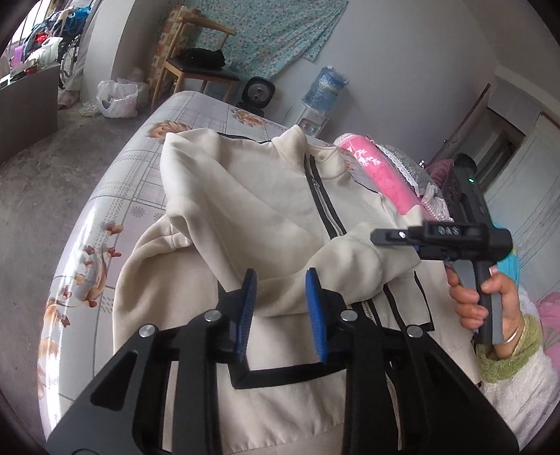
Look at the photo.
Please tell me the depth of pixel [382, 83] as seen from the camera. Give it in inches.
64.5
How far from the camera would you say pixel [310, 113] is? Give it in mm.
1657
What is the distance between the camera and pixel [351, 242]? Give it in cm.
21.0
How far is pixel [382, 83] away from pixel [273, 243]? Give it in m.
2.237
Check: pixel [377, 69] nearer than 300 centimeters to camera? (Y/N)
Y
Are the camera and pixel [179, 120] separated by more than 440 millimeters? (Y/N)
N
